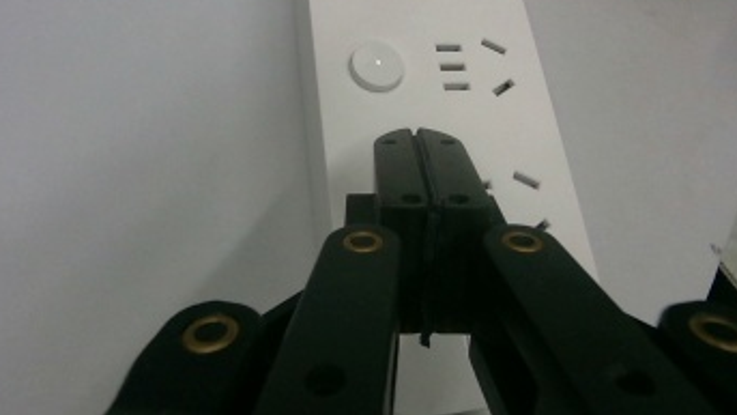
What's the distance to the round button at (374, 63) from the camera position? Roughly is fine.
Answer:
0.13 m
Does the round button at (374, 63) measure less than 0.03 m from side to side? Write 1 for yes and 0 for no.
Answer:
1
